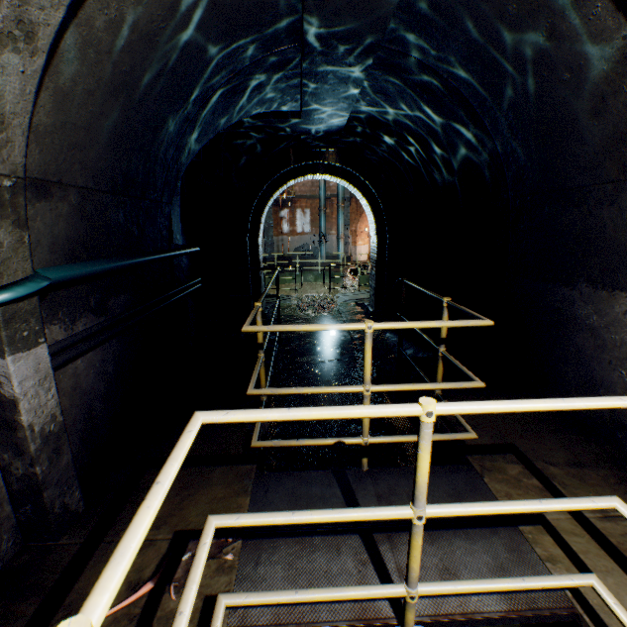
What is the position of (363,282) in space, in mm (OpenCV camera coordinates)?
(2938, -1809, 18779)

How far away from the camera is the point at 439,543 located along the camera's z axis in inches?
78.4

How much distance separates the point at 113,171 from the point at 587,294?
454 cm

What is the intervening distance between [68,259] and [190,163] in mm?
4720

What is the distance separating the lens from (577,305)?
3174 millimetres

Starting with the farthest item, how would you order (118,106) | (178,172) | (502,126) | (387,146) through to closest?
1. (387,146)
2. (178,172)
3. (502,126)
4. (118,106)

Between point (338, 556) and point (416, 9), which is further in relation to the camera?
point (416, 9)

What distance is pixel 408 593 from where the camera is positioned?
1.47 meters

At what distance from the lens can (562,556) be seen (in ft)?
6.19

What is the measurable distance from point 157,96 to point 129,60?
1.82ft

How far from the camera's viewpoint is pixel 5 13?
1322mm

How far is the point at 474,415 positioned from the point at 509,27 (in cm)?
350

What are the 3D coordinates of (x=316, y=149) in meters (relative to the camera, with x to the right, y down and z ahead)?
(0.07, -3.97, 7.68)

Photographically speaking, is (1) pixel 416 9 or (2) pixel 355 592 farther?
(1) pixel 416 9

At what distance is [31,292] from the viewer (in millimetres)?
1716

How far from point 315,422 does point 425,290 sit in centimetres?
269

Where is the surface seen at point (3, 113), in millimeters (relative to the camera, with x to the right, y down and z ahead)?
(-1461, -942, 1497)

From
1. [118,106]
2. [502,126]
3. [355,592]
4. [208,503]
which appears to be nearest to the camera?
[355,592]

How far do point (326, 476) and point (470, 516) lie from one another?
1047 mm

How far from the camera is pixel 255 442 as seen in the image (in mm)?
2516

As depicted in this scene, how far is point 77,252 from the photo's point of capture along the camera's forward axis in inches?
98.7

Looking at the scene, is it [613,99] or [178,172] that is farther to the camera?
[178,172]

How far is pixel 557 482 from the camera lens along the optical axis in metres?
2.42
